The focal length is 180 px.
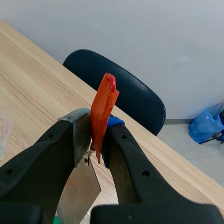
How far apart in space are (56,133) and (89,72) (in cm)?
61.7

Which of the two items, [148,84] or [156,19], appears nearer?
[156,19]

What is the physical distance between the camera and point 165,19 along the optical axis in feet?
3.29

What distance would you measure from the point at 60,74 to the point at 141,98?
30.0cm

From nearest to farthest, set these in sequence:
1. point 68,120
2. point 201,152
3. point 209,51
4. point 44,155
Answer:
1. point 44,155
2. point 68,120
3. point 209,51
4. point 201,152

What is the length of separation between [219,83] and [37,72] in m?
1.60

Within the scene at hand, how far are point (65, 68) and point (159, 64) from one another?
30.51 inches

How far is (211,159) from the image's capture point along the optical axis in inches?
71.08

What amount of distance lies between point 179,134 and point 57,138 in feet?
6.41

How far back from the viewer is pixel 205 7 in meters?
1.02

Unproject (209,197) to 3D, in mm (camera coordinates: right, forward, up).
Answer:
(266, 499, -236)

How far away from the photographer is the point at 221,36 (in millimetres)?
1216

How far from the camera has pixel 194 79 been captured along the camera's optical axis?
148.4cm

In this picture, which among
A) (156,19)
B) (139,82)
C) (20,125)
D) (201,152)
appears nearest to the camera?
(20,125)

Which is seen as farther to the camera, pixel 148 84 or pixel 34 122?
pixel 148 84

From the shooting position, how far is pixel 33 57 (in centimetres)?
65.4

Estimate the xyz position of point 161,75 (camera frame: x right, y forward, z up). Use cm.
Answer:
(36.3, 133.9, 26.5)

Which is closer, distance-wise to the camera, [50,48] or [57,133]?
[57,133]

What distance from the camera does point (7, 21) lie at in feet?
2.51

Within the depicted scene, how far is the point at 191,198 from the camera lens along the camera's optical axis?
0.47 meters

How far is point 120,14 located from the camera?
90.6 centimetres

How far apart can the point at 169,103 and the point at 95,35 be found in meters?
0.96

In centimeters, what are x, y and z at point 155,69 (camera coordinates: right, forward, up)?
(30.3, 127.4, 29.4)
